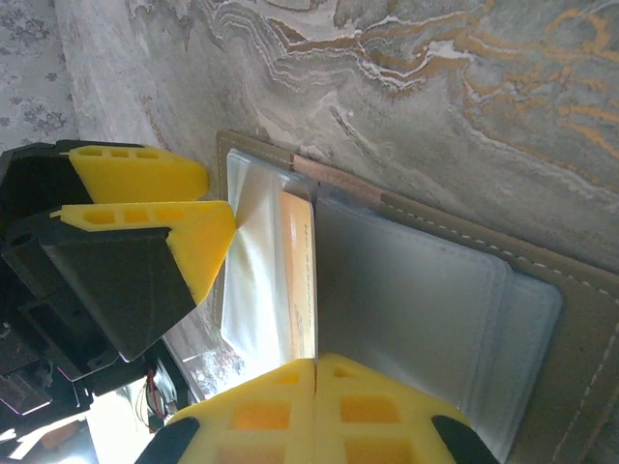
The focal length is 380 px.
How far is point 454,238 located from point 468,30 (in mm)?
45

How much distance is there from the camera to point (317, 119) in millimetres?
120

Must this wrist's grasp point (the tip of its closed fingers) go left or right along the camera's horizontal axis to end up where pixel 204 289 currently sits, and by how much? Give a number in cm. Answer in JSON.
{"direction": "left", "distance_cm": 4.3}

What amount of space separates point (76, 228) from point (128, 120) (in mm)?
212

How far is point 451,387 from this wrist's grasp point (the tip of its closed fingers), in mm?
35

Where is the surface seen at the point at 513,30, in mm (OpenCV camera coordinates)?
(38, -38, 70)

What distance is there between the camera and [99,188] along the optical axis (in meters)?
0.179

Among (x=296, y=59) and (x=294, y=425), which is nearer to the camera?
(x=294, y=425)

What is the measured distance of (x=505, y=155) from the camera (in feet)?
0.252

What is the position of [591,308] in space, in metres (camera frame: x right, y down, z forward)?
(0.052, 0.014, 0.070)

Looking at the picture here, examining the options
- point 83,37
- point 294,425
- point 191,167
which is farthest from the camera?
point 83,37

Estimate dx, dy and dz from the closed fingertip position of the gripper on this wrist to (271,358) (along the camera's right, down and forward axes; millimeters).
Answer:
(-19, 21, 74)

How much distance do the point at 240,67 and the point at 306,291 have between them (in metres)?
0.092

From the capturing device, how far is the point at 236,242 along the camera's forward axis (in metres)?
0.172

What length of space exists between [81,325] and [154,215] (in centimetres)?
5.0

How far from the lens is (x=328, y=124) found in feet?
0.382

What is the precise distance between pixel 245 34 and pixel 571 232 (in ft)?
0.415

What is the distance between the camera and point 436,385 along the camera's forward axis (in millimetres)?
99

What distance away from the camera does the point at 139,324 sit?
14.0cm

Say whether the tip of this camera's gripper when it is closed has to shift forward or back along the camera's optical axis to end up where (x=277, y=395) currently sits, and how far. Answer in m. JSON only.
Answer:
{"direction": "back", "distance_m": 0.022}

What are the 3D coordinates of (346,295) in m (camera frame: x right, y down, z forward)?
(0.011, 0.020, 0.121)

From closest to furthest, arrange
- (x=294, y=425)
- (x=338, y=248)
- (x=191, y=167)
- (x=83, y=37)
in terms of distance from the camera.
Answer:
(x=294, y=425), (x=338, y=248), (x=191, y=167), (x=83, y=37)

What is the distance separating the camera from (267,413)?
2.64 inches

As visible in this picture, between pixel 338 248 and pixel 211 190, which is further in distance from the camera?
pixel 211 190

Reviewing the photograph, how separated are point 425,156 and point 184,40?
0.150 meters

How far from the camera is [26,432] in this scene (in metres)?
0.318

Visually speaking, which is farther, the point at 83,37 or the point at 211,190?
the point at 83,37
